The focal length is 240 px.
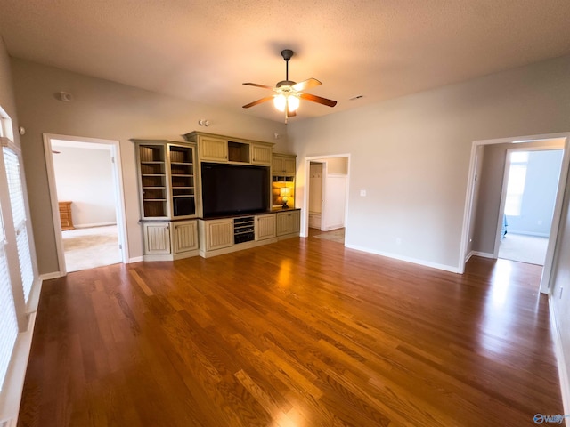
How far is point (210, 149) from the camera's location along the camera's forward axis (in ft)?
14.9

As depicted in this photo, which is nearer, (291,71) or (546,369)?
(546,369)

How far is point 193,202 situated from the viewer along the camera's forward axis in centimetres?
457

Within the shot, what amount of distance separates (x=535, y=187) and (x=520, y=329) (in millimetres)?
6660

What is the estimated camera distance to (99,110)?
3.72 metres

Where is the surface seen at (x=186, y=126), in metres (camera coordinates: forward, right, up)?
(4.64, -1.90, 1.68)

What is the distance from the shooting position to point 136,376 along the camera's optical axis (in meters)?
1.77

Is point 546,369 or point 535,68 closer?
point 546,369

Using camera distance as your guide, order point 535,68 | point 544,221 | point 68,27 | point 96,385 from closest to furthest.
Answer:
point 96,385 → point 68,27 → point 535,68 → point 544,221

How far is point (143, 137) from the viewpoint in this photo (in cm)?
417

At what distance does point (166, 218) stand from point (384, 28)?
4108mm

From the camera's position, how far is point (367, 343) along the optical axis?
7.11 feet

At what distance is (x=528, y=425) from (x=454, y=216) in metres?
2.99

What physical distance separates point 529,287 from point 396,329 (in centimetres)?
249

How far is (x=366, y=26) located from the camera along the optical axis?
7.65 feet

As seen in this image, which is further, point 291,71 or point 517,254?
point 517,254

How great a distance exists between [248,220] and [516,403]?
443 centimetres

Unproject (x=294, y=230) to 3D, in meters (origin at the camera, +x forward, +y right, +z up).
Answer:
(6.25, 0.24, -0.45)

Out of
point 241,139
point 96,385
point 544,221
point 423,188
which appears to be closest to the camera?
point 96,385

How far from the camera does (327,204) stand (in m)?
7.13

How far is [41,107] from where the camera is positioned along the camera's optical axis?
130 inches

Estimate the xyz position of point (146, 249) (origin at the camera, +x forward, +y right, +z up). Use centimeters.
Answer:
(426, -246, -64)

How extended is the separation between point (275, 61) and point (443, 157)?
3.00 metres
